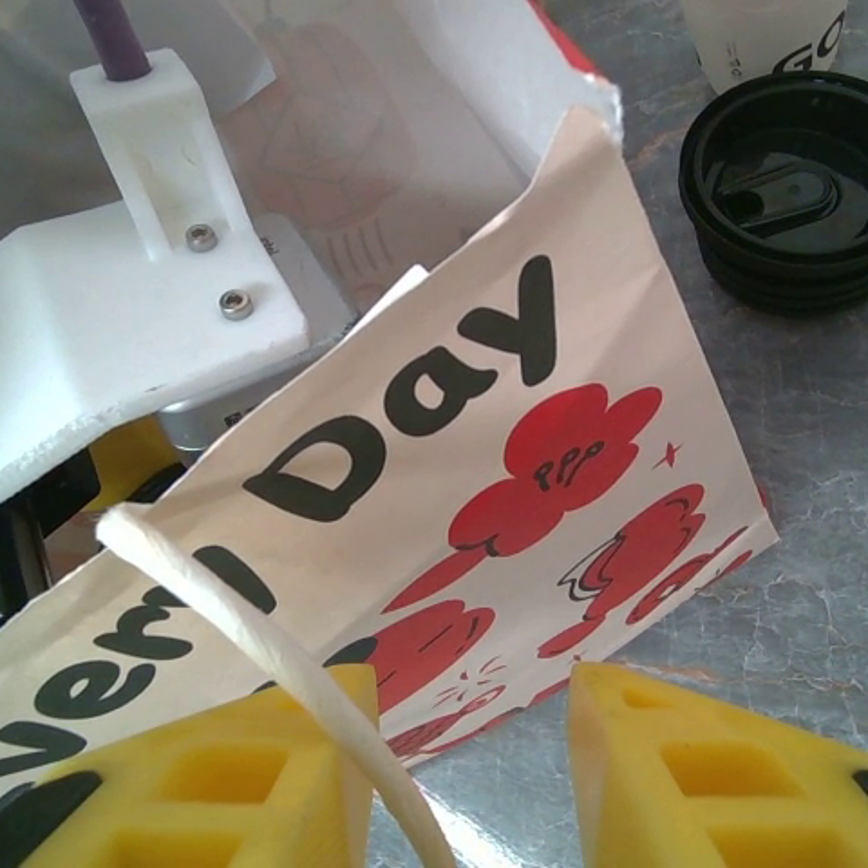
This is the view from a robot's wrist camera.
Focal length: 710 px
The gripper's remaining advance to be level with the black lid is 22.6 cm.
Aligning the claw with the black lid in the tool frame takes 13.5 cm right and 4.2 cm up.
